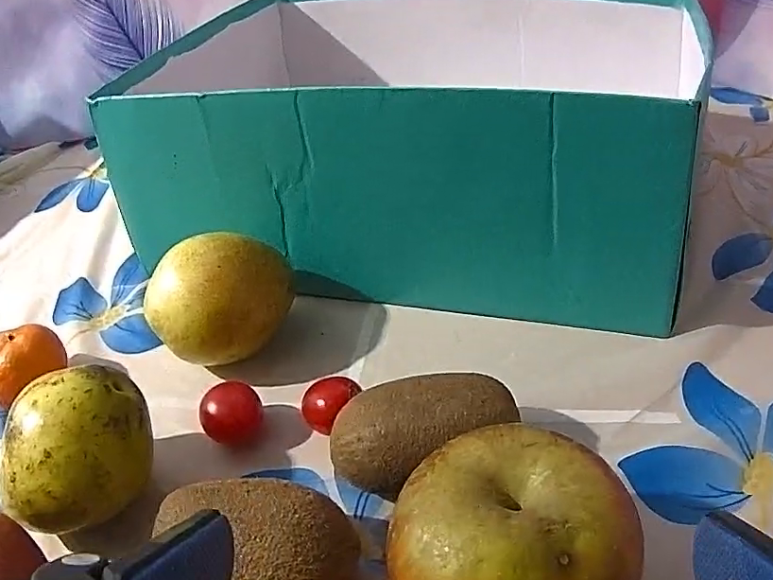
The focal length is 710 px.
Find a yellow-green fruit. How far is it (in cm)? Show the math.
Location: (217, 296)
Edge pixels: (185, 361), (248, 236)
Size in the image = sqrt((248 - 185)**2 + (361 - 236)**2) = 140 px
Physical size ~ 5.8 cm
Depth = focal length * physical size / size in the image = 710 * 5.8 / 140 = 29.4 cm
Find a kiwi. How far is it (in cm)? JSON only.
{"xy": [297, 544], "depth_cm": 19.2}
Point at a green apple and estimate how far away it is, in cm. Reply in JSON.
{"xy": [517, 544], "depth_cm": 16.4}
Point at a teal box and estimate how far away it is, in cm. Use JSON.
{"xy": [486, 147], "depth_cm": 25.6}
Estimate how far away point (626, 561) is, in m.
0.17
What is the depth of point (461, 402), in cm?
23.2
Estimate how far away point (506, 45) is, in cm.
42.6
